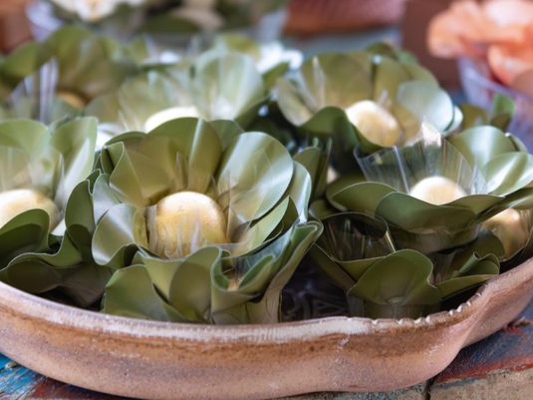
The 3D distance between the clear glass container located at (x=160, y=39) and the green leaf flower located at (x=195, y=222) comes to 26.9 cm.
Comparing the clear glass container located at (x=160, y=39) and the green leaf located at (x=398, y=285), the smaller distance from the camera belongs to the green leaf.
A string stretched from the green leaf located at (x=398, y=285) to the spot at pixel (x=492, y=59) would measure 19.0 cm.
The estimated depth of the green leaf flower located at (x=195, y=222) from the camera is 46.9 cm.
